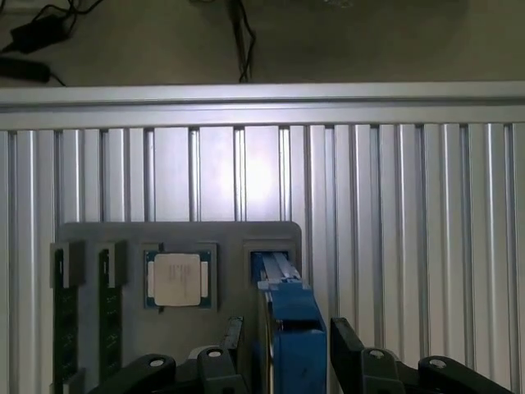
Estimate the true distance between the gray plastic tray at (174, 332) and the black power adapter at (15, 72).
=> 1290 mm
